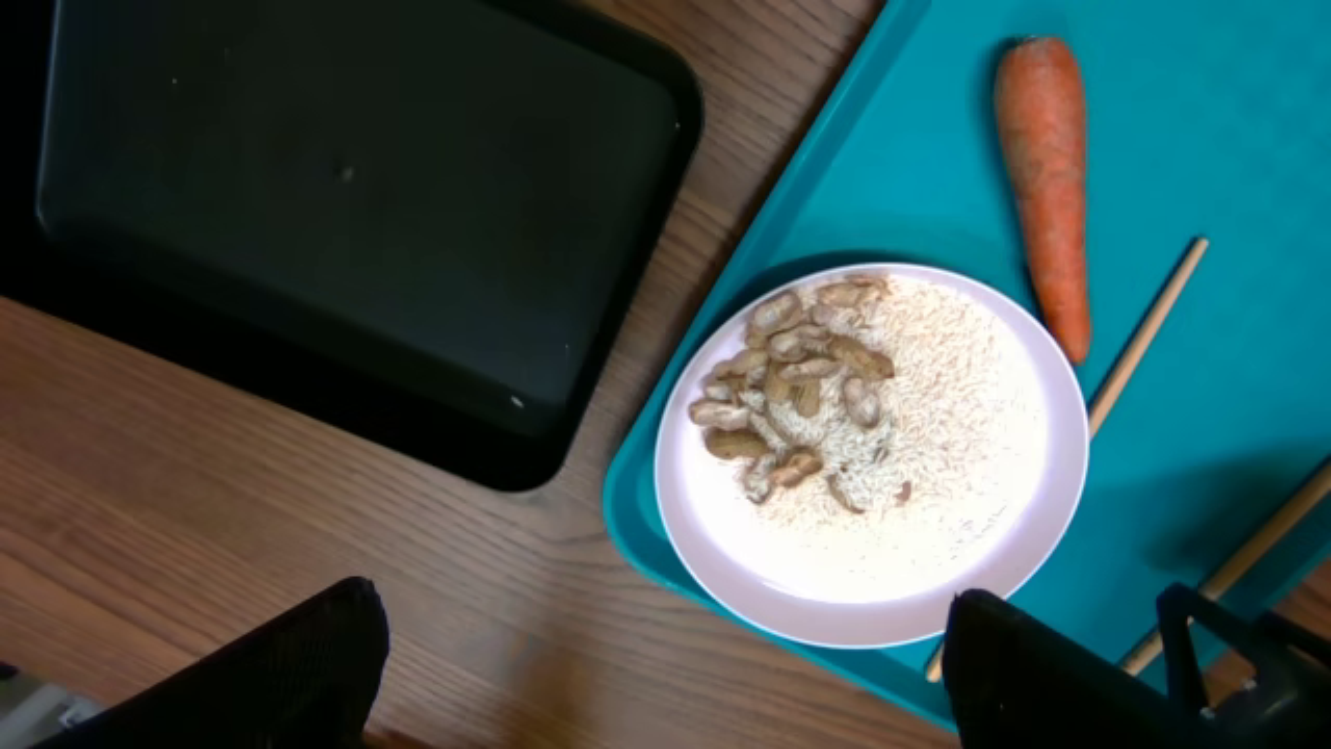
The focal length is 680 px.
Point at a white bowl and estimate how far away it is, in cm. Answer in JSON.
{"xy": [899, 621], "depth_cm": 32.4}
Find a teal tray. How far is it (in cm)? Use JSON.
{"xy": [1203, 69], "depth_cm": 25.4}
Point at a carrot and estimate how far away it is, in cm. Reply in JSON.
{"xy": [1036, 82], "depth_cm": 23.7}
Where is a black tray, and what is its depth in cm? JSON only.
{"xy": [340, 188], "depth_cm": 28.5}
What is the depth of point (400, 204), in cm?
28.6
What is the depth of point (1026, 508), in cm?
30.8
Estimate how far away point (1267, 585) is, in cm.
31.3
